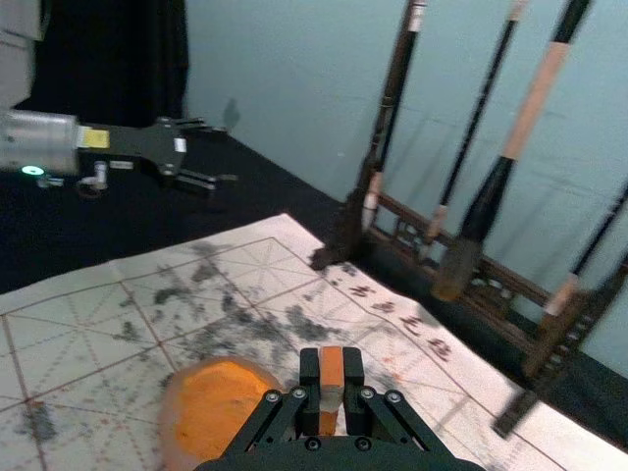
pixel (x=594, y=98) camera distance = 0.364 metres.
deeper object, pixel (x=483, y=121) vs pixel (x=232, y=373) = Pixel (x=483, y=121).
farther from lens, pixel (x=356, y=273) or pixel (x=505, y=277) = Pixel (x=356, y=273).
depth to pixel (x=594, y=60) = 0.358 metres.
